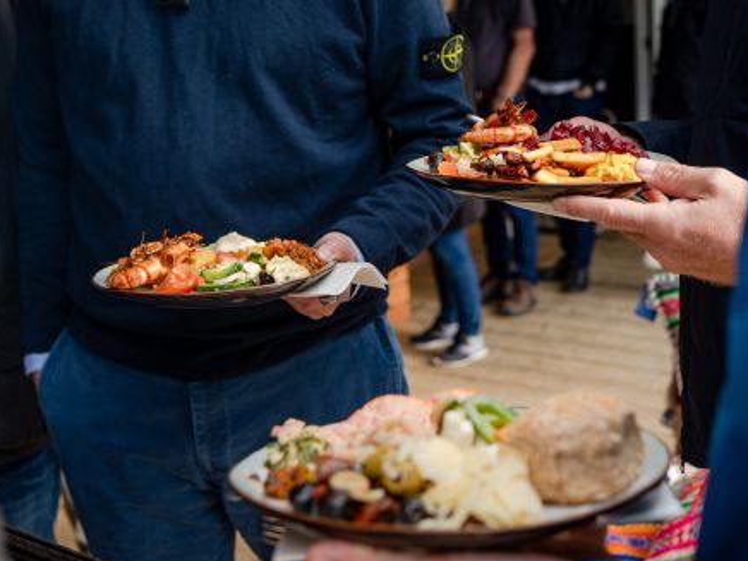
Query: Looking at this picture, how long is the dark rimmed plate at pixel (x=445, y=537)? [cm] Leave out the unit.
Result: 24.7
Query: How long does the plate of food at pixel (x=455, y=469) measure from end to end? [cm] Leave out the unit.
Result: 26.3
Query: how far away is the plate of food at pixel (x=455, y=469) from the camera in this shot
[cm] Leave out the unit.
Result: 99.7
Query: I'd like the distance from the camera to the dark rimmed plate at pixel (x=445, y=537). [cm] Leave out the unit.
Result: 95.4
